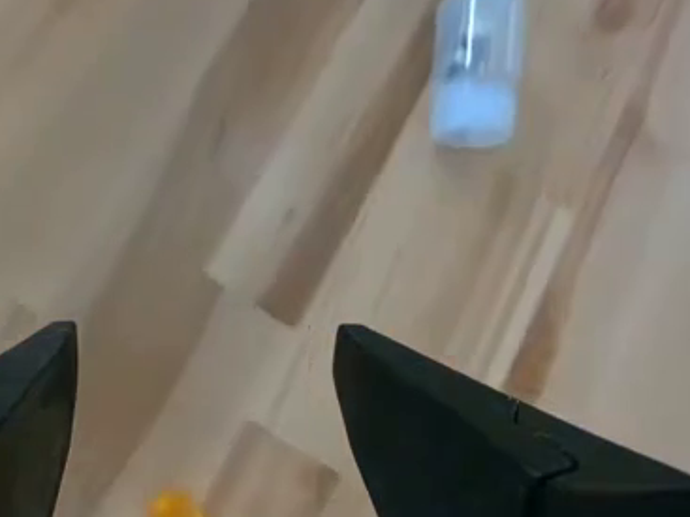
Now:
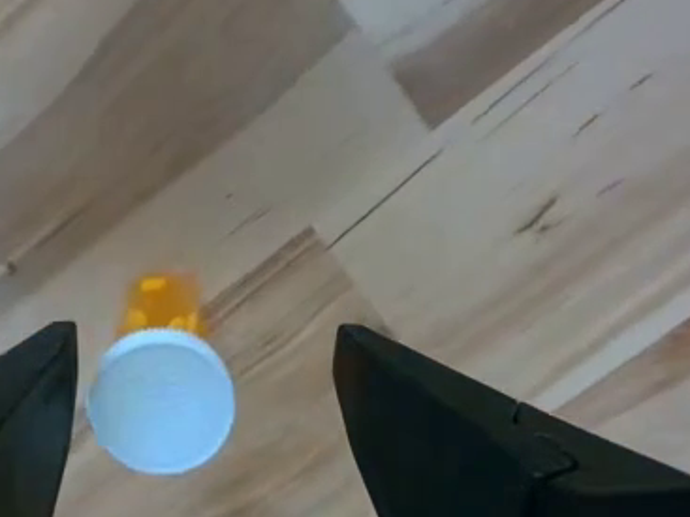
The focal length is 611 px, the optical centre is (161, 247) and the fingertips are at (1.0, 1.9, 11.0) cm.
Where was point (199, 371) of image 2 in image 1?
out of view
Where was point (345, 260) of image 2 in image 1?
[279, 433]
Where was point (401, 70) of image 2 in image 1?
[262, 302]
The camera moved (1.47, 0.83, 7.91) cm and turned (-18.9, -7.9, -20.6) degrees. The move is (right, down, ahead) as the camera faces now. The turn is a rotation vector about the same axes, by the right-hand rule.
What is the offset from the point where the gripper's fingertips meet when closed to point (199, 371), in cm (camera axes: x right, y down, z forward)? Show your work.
In image 1: out of view, so can't triangulate
Depth by eye ≈ 11.0 cm
Right of the camera = (x − centre x) × depth ÷ focal length = (199 − 161) × 11.0 ÷ 611 = 0.7 cm
Down from the camera = (y − centre y) × depth ÷ focal length = (371 − 247) × 11.0 ÷ 611 = 2.2 cm
From the fingertips = (right, down, depth) − fingertips = (0.7, 2.2, 11.0) − (1.0, 1.9, 11.0) = (-0.3, 0.3, 0.0) cm
If I closed now, would that point be between the fingertips? yes
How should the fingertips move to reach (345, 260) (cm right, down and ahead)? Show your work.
In image 1: (279, 433)
Lens distortion: small
With the camera's turn undone = (279, 433) rotated by (18.9, 7.9, 20.6) degrees = (322, 276)
Disparity in x = 322 − 345 = -23 px
Pixels from centre = 322 − 161 = 161 px
Depth = (focal length × move right − pixels from centre × move ahead) ÷ disparity = (611 × 1.47 − 161 × 7.91) ÷ (-23) = (898.17 − 1273.51) ÷ (-23) = -375.34 ÷ (-23) = 16.3 cm
Right of the camera = (x − centre x) × depth ÷ focal length = (345 − 161) × 16.3 ÷ 611 = 4.9 cm
Down from the camera = (y − centre y) × depth ÷ focal length = (260 − 247) × 16.3 ÷ 611 = 0.3 cm
From the fingertips = (right, down, depth) − fingertips = (4.9, 0.3, 16.3) − (1.0, 1.9, 11.0) = (3.9, -1.6, 5.3) cm
If I closed now, would that point be between the fingertips? no
